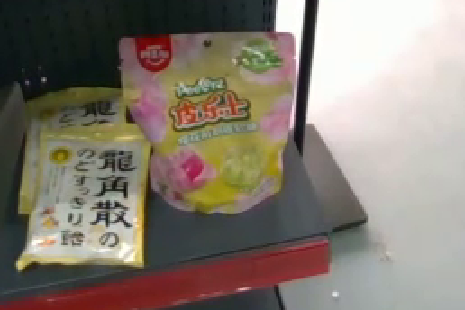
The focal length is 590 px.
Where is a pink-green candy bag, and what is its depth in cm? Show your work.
Pixel: (209, 125)
Edge pixels: (136, 123), (291, 123)
Size in pixels = 291 - 136 = 155 px
Actual size ≈ 16.0 cm
Depth = focal length × actual size / size in pixels = 590 × 16.0 / 155 = 60.9 cm
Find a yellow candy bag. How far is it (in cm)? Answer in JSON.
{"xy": [87, 190], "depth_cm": 66.4}
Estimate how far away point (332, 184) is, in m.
1.308
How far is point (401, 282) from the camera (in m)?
1.151
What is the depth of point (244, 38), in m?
0.574
